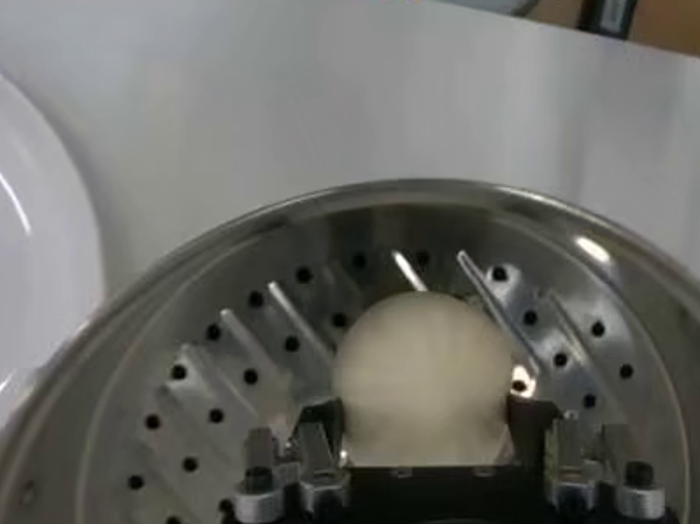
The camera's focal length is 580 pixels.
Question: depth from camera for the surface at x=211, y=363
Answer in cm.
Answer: 25.2

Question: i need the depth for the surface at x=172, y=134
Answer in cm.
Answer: 38.8

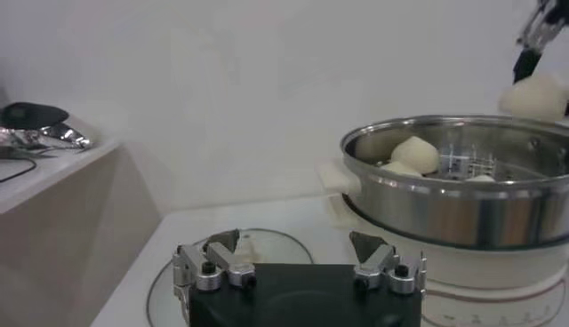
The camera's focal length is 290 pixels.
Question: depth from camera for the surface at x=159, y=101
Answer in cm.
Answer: 65.9

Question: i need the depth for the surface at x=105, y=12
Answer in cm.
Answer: 58.7

